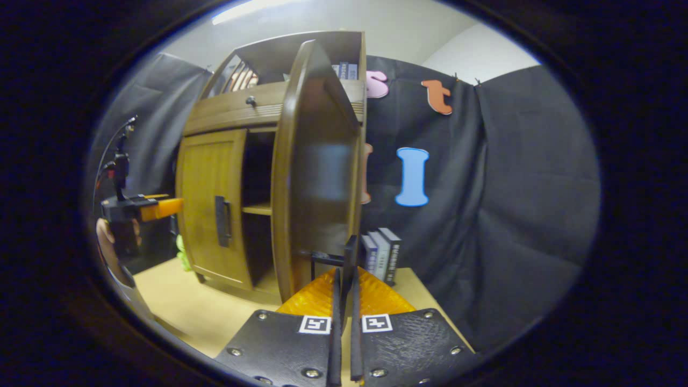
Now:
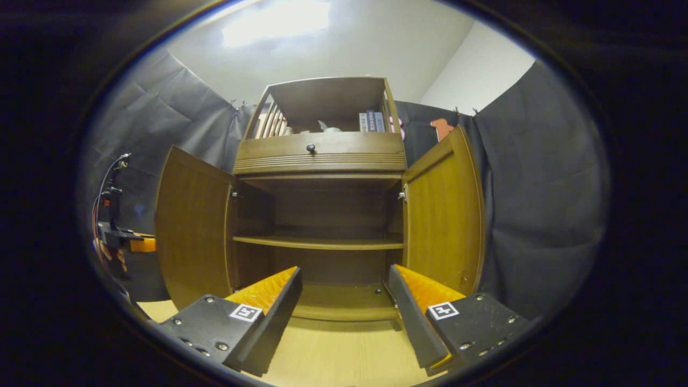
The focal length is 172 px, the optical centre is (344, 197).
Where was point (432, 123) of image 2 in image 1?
[423, 83]
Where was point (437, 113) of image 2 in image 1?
[432, 74]
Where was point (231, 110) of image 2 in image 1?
[206, 74]
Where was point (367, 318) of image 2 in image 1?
hidden
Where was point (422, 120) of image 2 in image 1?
[412, 78]
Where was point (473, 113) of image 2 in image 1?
[474, 82]
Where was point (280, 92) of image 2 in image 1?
[247, 52]
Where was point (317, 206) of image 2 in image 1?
hidden
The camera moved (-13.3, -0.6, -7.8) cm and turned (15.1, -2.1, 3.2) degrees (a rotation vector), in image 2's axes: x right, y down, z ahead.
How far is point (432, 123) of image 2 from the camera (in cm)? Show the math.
Match in image 1: (423, 83)
Lens distortion: too large to triangulate
Depth by eye ≈ 92.4 cm
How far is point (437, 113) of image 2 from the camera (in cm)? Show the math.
Match in image 1: (432, 74)
Lens distortion: too large to triangulate
Depth by eye ≈ 95.6 cm
